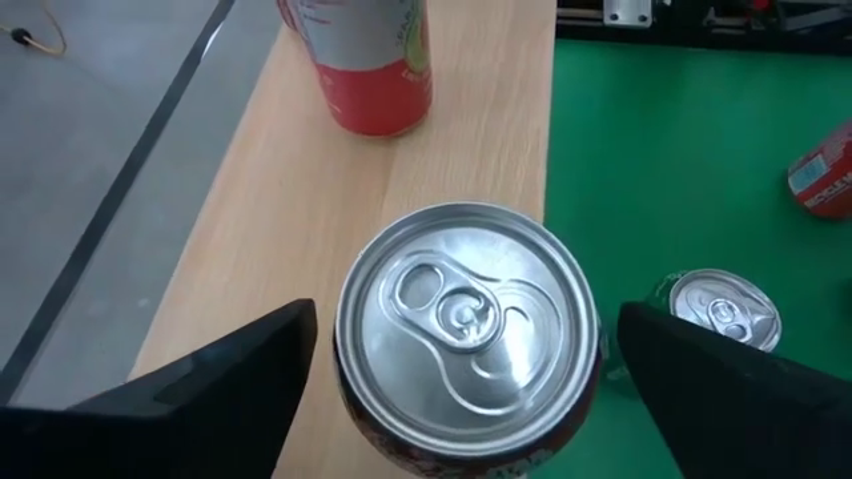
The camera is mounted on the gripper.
Gripper-frame vertical error to the red can at <365, 35>? 7.7cm up
Tell me whether the red can at <365, 35> is left or right of the end effector. left
What is the fingertip distance to the green sprite can at <708, 297>? 18.7cm
What's the depth to the red can at <365, 35>? 19.0cm
